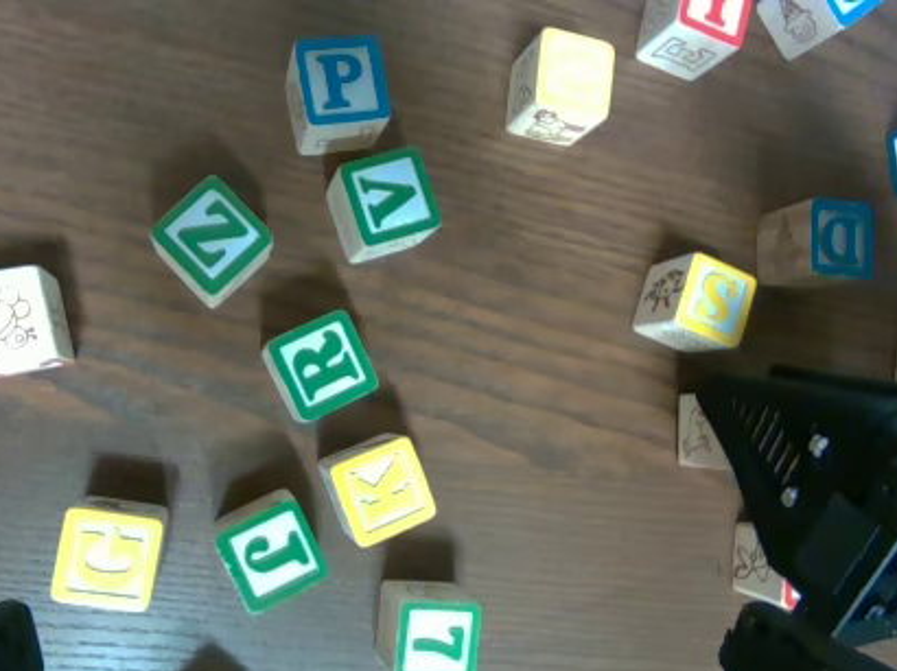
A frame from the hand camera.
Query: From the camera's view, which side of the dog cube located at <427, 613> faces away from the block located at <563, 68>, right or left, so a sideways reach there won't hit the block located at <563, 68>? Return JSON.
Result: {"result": "left"}
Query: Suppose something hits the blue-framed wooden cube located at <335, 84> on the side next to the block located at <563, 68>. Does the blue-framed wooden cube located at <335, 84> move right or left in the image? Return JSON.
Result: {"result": "left"}
